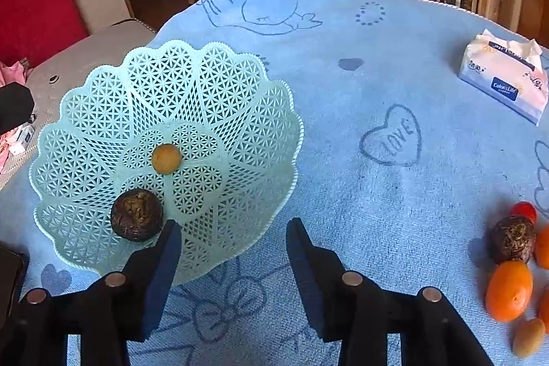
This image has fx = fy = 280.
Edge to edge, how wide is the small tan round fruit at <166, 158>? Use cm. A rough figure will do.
Something like 3 cm.
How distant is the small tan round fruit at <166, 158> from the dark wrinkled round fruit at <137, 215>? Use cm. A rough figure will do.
About 6 cm apart.
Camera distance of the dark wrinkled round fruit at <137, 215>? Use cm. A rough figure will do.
Depth: 19 cm.
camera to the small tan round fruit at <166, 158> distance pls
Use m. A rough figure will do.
It's roughly 0.22 m from the lens.
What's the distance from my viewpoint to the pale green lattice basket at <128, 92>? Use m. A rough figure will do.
Its depth is about 0.26 m.
